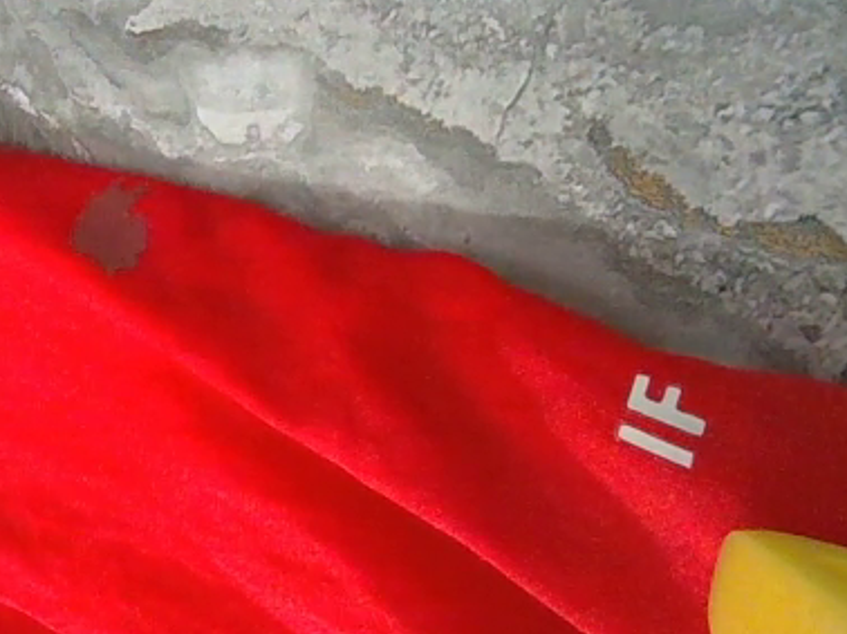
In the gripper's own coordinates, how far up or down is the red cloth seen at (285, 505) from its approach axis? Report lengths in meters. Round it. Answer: 0.03 meters down.
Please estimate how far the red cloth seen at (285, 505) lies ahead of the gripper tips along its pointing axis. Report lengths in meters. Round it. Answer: 0.04 meters.
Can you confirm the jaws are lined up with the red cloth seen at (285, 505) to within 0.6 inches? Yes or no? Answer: No.
